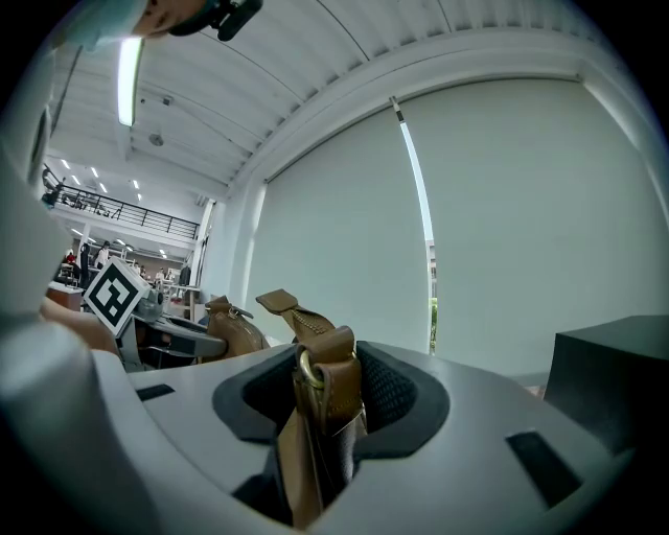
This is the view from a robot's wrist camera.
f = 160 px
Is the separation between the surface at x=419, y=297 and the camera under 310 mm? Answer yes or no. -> no
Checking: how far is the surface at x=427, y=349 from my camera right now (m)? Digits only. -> 0.588
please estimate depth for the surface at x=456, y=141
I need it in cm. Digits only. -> 59.7
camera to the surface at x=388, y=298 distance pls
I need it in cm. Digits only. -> 73.4
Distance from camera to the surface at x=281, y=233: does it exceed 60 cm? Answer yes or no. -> yes
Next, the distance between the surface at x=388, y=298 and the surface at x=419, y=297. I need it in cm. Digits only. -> 14.8
